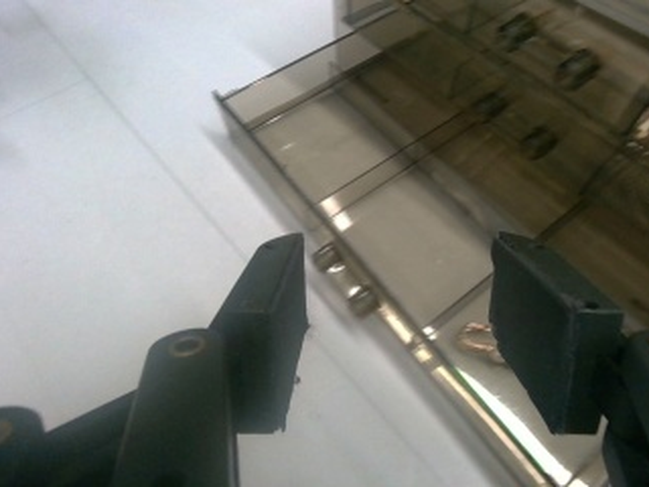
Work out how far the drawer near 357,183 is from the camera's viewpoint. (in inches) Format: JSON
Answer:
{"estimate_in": 8.8}
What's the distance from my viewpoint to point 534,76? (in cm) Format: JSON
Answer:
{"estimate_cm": 15.2}
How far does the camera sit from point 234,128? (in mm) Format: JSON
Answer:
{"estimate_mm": 235}
